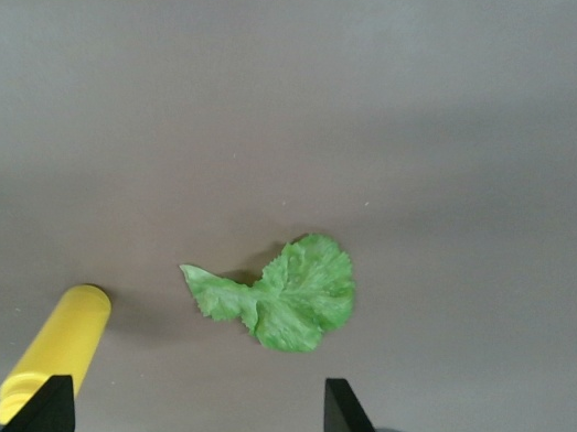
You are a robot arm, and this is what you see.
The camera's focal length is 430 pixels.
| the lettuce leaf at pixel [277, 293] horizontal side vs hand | right |
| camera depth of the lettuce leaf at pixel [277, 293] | 40.0 cm |
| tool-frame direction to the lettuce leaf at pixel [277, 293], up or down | down |
